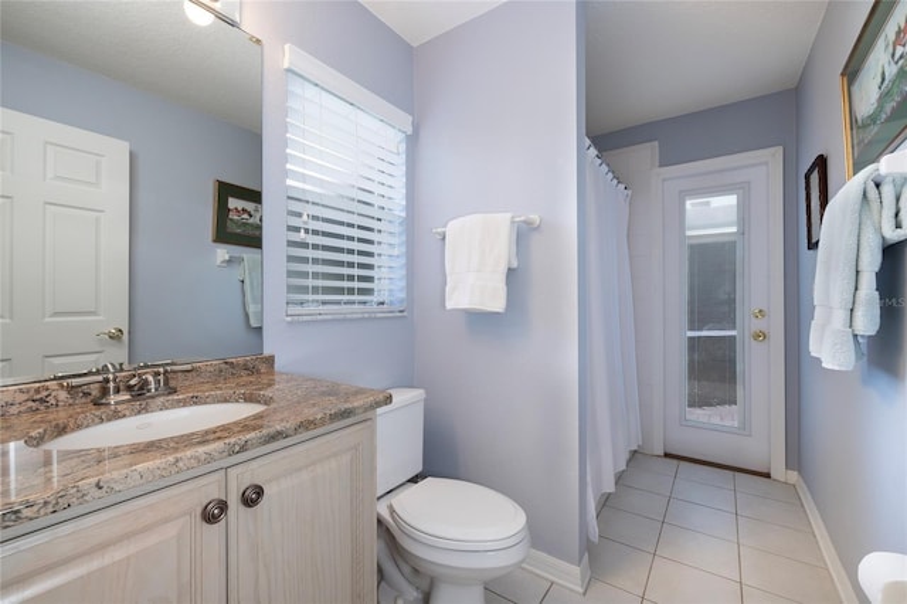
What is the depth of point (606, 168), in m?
2.111
